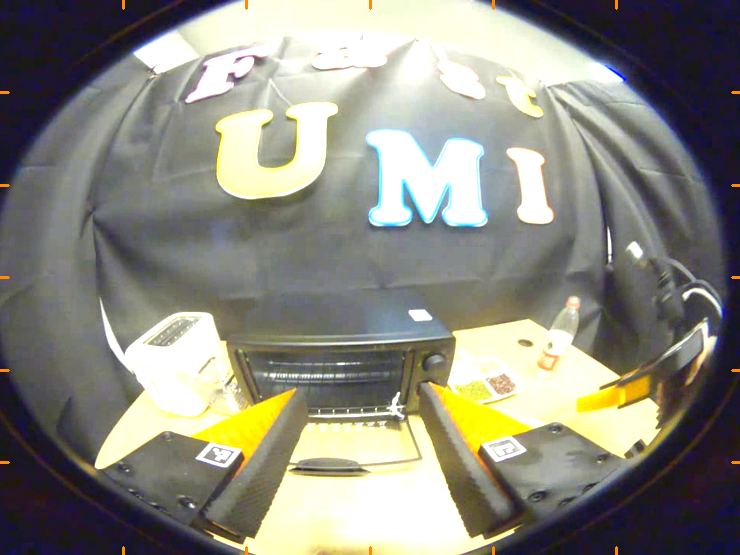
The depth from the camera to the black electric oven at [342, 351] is 33 cm.
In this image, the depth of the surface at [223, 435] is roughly 7 cm.
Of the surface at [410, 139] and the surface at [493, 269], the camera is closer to the surface at [410, 139].
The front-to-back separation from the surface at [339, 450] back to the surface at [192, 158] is 18 cm.
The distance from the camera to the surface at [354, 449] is 31 cm.
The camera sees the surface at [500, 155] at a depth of 61 cm.
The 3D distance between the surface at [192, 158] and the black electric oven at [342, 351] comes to 71 cm.
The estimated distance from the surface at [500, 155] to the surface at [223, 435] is 89 cm.
